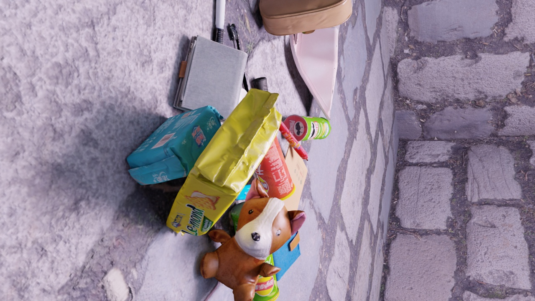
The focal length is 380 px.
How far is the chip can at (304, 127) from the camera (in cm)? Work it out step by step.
Edges: (283, 122), (331, 127)
Physical size parallel to the image plane ≈ 13.7 cm
Size in pixels = sqrt((331 - 283)^2 + (127 - 122)^2) = 48 px
Depth = focal length * physical size / size in pixels = 380 * 13.7 / 48 = 108.5 cm
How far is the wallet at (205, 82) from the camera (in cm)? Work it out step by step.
Edges: (200, 35), (184, 110)
Physical size parallel to the image plane ≈ 12.7 cm
Size in pixels = sqrt((200 - 184)^2 + (110 - 35)^2) = 77 px
Depth = focal length * physical size / size in pixels = 380 * 12.7 / 77 = 62.7 cm
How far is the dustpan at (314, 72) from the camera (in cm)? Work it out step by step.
Edges: (328, 27), (328, 120)
Physical size parallel to the image plane ≈ 27.2 cm
Size in pixels = 120 - 27 = 93 px
Depth = focal length * physical size / size in pixels = 380 * 27.2 / 93 = 111.1 cm
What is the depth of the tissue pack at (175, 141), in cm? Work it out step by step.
Edges: (138, 183), (216, 109)
Physical size parallel to the image plane ≈ 15.3 cm
Size in pixels = sqrt((216 - 138)^2 + (183 - 109)^2) = 108 px
Depth = focal length * physical size / size in pixels = 380 * 15.3 / 108 = 53.8 cm
